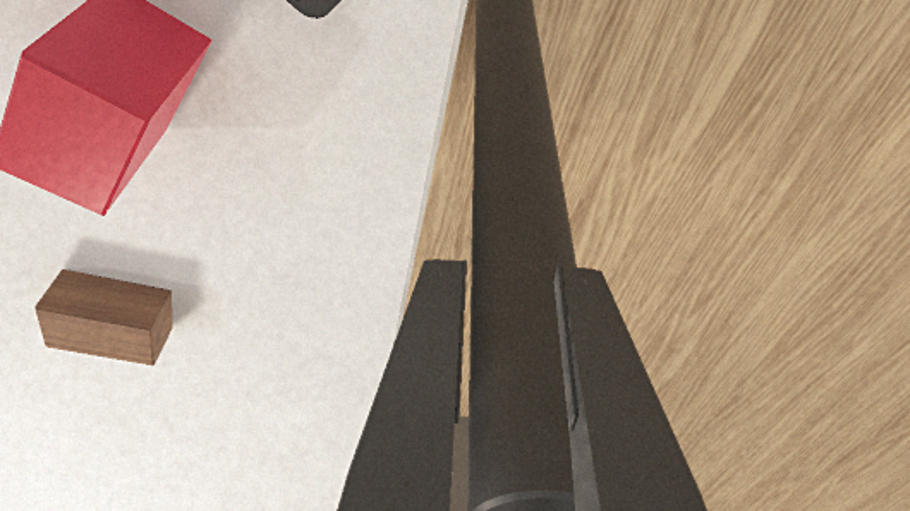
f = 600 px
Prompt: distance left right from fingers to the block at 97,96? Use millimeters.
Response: 97 millimeters left

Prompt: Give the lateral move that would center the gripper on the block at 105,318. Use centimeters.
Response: 15.2 centimeters left

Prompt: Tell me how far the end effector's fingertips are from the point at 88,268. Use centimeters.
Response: About 20.8 centimeters

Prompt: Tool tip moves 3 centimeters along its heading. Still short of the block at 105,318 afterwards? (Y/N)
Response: Y

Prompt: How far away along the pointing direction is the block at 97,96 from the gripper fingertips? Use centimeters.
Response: About 3.8 centimeters

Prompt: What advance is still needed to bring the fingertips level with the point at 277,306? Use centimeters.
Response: About 8.4 centimeters

